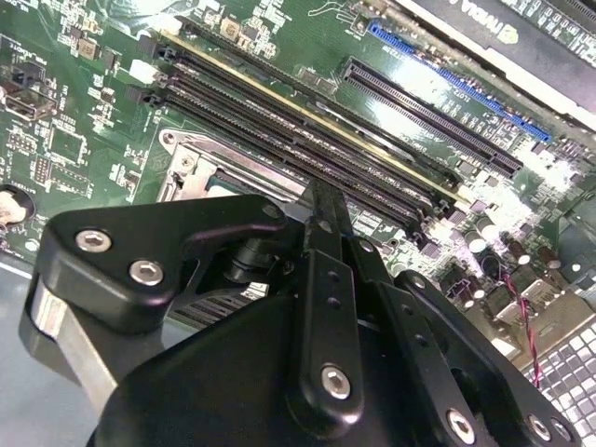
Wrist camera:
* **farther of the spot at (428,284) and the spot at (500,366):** spot at (428,284)
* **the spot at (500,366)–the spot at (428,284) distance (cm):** 3.4
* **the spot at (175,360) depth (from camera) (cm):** 6.1
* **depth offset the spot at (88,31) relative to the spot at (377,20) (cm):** 2.5
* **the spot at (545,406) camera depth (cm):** 8.5
